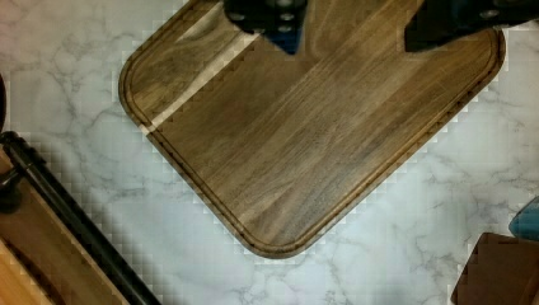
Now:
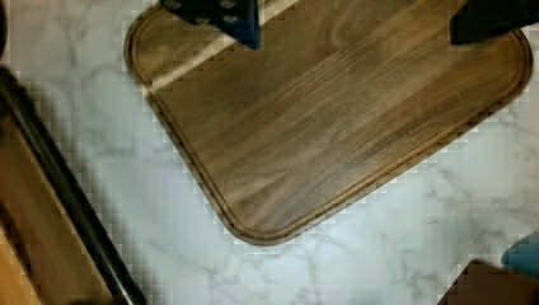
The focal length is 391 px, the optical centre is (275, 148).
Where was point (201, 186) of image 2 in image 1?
[215, 212]
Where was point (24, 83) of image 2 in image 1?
[33, 144]
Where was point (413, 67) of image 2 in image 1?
[393, 64]
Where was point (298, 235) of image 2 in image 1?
[314, 242]
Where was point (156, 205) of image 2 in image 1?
[175, 236]
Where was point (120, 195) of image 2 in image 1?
[139, 233]
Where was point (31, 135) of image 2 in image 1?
[48, 193]
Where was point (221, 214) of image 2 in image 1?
[239, 235]
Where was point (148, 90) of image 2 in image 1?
[148, 130]
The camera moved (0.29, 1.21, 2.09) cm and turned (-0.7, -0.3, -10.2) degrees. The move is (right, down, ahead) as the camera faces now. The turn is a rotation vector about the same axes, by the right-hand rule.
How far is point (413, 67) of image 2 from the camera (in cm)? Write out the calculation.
In image 1: (393, 64)
Lens distortion: small
With the camera's turn undone = (393, 64) rotated by (0.7, 0.3, 10.2) degrees = (409, 81)
Shift in y = 81 − 67 = 14 px
Pixels from centre = 81 − 148 = -67 px
Depth = (focal length × move down − pixels from centre × move ahead) / shift = (391 × 1.21 − (-67) × 2.09) / 14 = (473.11 − (-140.03)) / 14 = 613.14 / 14 = 43.8 cm
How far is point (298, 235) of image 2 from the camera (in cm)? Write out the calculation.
In image 1: (314, 242)
Lens distortion: small
With the camera's turn undone = (314, 242) rotated by (0.7, 0.3, 10.2) degrees = (299, 243)
Shift in y = 243 − 235 = 8 px, too small to triangulate
Estimated depth ≈ 43.0 cm
